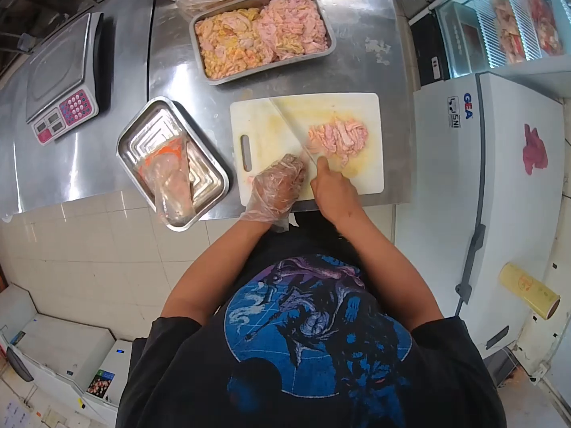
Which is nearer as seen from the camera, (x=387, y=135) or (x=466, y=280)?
(x=387, y=135)

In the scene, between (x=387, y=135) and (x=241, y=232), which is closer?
(x=241, y=232)

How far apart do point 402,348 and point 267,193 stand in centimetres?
37.2

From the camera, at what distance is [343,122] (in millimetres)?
521

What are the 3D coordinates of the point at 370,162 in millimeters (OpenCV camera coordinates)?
(201, -123, 553)

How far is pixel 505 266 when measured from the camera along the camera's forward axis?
2.229ft

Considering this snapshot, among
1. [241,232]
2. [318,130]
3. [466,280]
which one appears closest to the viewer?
[241,232]

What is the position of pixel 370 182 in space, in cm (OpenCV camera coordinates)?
(20.7, -7.8, 57.0)

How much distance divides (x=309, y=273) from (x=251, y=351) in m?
0.179

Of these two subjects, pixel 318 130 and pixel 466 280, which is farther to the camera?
pixel 466 280

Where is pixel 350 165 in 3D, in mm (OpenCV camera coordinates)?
(154, -114, 560)

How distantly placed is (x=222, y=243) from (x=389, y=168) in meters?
0.423

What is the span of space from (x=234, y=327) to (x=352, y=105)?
50.9 centimetres

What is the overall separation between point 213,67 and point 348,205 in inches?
16.70

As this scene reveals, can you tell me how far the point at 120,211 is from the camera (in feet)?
4.755

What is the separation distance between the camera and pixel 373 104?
52.0 centimetres

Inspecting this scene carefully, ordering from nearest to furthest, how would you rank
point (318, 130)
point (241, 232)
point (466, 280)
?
point (241, 232)
point (318, 130)
point (466, 280)

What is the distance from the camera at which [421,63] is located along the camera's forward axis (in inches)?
44.41

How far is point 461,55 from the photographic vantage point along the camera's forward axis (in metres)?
0.807

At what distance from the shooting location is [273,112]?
0.523 m

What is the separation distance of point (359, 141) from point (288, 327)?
0.435 meters

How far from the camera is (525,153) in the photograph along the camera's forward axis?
558 millimetres

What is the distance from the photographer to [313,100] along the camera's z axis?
0.514 meters
